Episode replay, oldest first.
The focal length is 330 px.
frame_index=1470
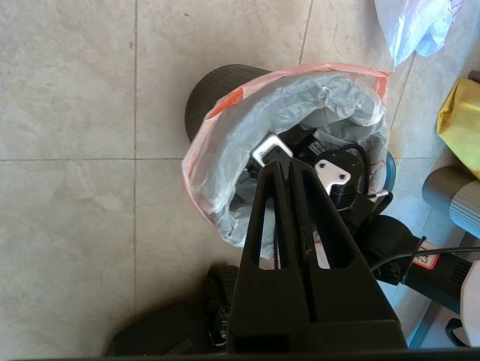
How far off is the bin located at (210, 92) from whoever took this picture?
~20.6 in
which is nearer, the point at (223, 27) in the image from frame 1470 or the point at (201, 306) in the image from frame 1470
the point at (223, 27) in the image from frame 1470
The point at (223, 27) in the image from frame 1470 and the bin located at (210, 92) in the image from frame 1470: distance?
~5.3 in
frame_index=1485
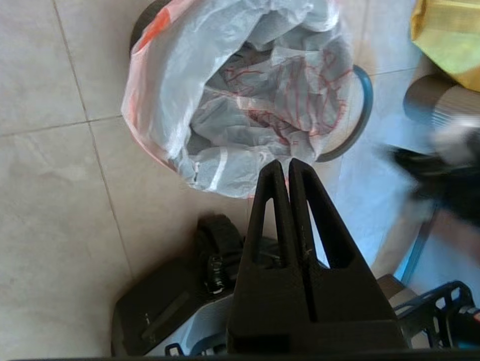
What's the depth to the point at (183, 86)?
~12.9 in
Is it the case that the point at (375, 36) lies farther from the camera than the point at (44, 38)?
yep
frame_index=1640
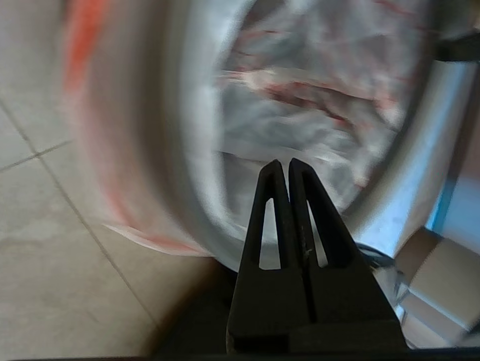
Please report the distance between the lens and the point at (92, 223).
~17.7 in
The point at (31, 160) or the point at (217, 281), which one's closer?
the point at (31, 160)
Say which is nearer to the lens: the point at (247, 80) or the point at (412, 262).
the point at (247, 80)
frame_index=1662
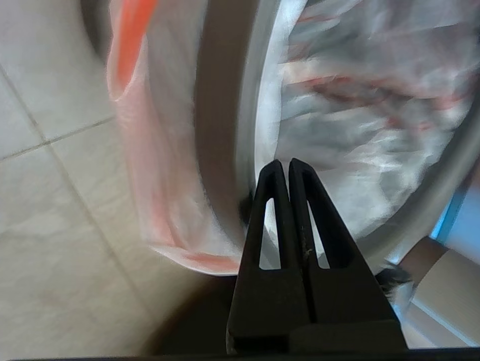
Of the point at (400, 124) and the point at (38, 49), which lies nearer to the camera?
the point at (400, 124)
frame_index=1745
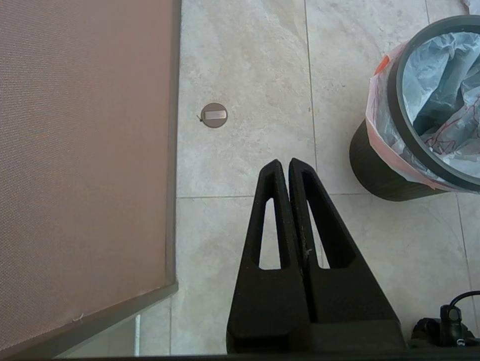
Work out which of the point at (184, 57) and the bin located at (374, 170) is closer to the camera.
the bin located at (374, 170)
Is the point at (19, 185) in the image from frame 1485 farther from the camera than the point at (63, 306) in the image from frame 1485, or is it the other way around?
the point at (63, 306) in the image from frame 1485
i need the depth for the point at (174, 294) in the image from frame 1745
~25.2 in
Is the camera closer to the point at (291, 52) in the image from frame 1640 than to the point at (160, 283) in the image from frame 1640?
yep
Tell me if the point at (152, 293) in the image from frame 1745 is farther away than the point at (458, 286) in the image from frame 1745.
nope
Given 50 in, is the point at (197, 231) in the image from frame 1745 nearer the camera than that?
yep
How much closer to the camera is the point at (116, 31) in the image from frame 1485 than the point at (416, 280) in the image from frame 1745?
4.6 in
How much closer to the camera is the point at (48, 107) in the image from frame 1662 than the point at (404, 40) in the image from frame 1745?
17.1 in
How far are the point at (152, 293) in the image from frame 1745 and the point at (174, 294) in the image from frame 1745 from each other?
~4.8 in
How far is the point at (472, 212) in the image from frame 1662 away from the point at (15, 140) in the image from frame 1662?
~56.1 in
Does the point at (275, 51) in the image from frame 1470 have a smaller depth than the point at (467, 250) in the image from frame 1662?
yep
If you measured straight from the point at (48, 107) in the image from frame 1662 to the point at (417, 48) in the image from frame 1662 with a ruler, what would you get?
~13.0 in
